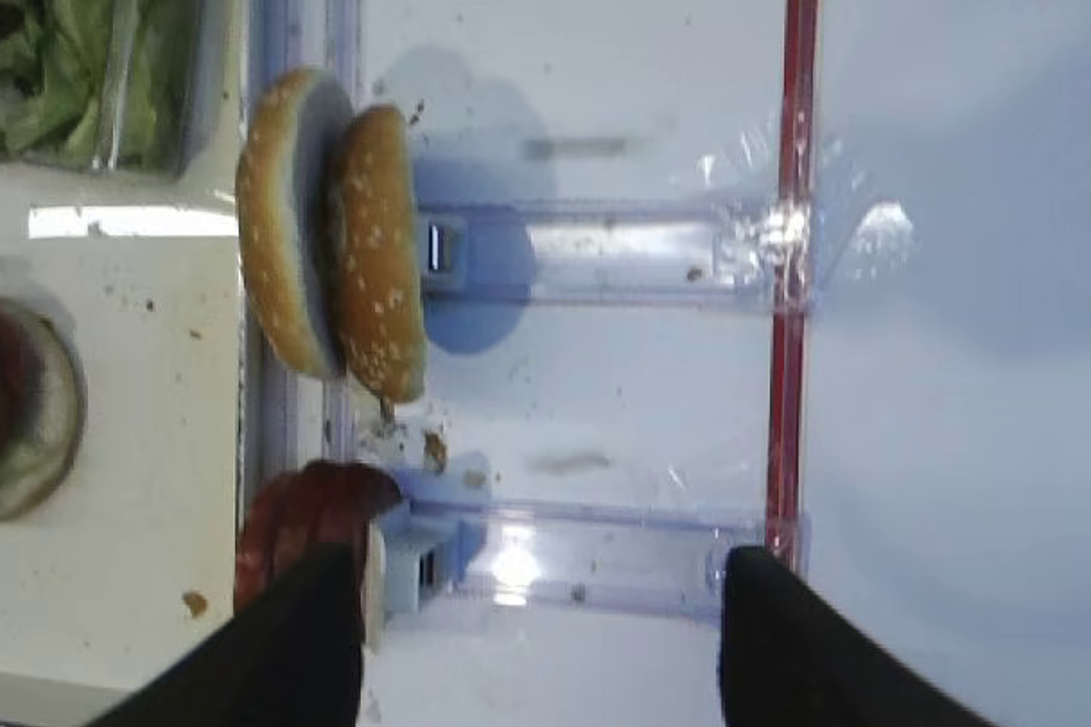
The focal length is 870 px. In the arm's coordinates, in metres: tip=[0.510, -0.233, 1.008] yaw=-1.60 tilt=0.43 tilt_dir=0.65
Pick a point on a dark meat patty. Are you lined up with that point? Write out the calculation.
Dark meat patty: pixel (304, 508)
Where the gripper would land: (690, 440)
Error right in the image ≈ -0.116 m
Error up in the image ≈ -0.019 m
Image right, in the arm's axes = (cos(yaw), sin(yaw)) = (cos(-1.60), sin(-1.60)) = (-0.029, -1.000)
Image up, in the arm's axes = (-sin(yaw), cos(yaw)) = (1.000, -0.029)
Move = error right × image right + error up × image up = -0.116 × (-0.029, -1.000) + (-0.019) × (1.000, -0.029) = (-0.016, 0.117) m
Target = tip + move = (0.510, -0.233) + (-0.016, 0.117) = (0.494, -0.116) m
Distance to move = √((-0.016)² + 0.117²) = 0.118 m
Lined up (within 0.02 m)? 0.118 ≥ 0.02, so no
